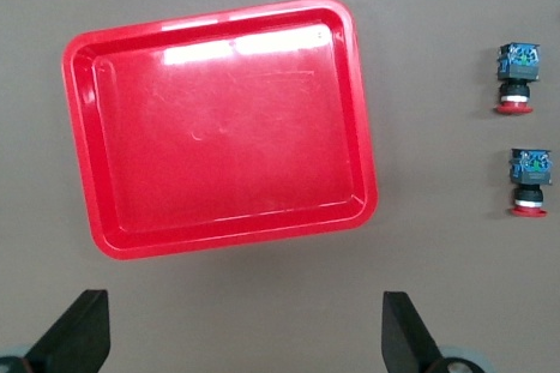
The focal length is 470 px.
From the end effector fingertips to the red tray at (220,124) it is 393 millimeters.
